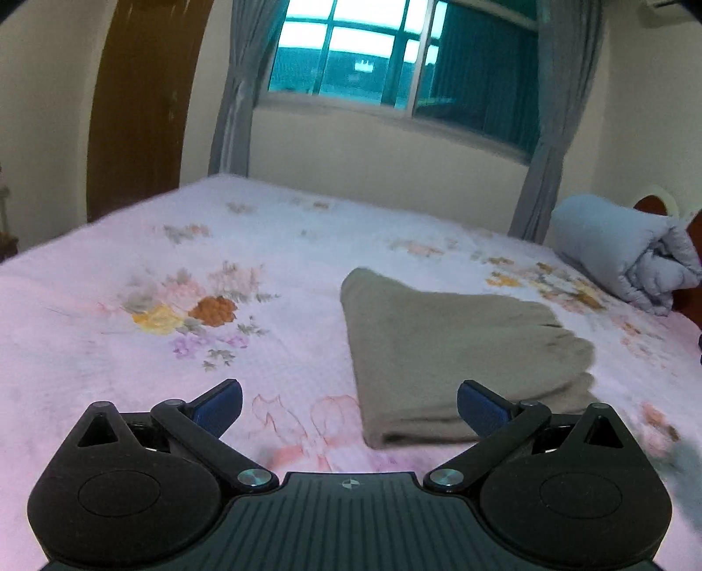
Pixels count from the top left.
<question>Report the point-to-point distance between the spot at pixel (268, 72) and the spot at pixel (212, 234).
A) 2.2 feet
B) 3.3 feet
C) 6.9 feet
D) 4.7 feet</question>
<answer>D</answer>
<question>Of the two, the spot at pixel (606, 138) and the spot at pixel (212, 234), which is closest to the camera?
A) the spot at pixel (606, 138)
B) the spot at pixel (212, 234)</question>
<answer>B</answer>
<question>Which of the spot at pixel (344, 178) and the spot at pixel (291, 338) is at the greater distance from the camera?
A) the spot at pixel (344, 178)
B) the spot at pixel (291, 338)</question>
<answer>A</answer>
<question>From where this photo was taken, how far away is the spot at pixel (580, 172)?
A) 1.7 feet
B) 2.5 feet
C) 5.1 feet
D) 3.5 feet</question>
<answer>C</answer>
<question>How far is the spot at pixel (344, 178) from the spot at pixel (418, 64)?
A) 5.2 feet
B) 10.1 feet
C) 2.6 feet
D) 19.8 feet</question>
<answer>C</answer>
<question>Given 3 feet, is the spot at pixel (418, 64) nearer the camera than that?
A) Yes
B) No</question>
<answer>B</answer>
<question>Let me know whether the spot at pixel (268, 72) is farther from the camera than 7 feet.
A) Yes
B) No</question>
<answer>B</answer>
